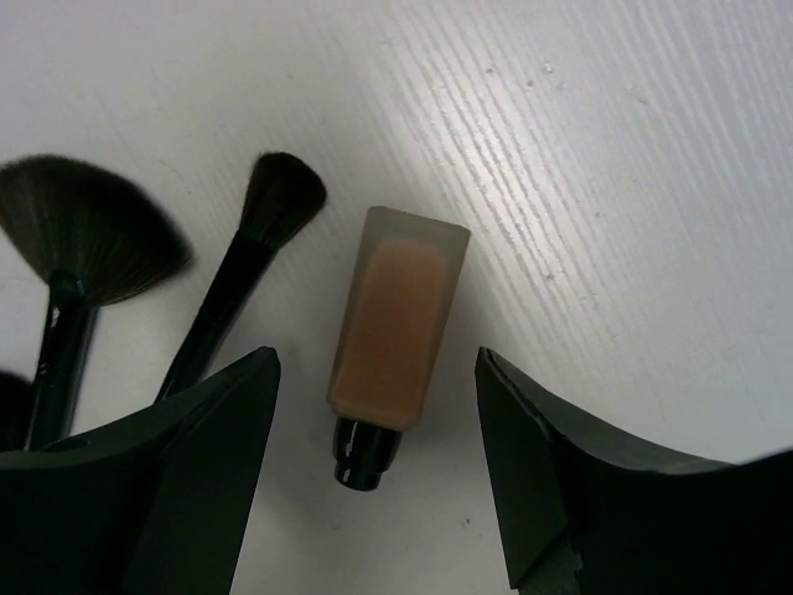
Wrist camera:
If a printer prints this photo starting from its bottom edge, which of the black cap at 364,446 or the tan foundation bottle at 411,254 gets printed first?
the black cap
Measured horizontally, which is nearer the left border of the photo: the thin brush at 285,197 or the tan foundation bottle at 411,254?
the thin brush
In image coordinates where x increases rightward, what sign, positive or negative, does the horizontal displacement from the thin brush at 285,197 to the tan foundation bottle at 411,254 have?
positive
